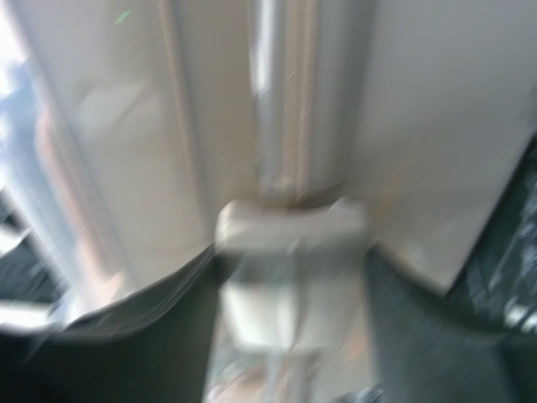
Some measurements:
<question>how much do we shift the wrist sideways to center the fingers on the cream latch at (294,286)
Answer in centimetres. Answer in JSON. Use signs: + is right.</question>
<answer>{"right_cm": 0.6}</answer>
